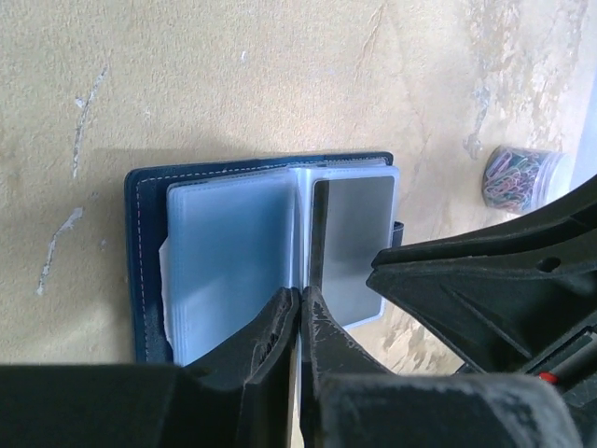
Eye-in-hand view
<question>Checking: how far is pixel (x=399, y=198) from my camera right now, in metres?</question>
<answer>That's 0.263 metres.</answer>
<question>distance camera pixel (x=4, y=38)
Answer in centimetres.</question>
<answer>Looks like 11.2 centimetres.</answer>
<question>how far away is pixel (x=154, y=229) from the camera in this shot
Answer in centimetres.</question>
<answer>I'd say 14.6 centimetres.</answer>
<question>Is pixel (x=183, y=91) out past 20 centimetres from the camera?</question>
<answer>no</answer>
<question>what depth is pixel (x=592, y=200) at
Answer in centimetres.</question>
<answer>About 16.2 centimetres.</answer>
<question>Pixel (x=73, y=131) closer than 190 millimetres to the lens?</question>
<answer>yes</answer>
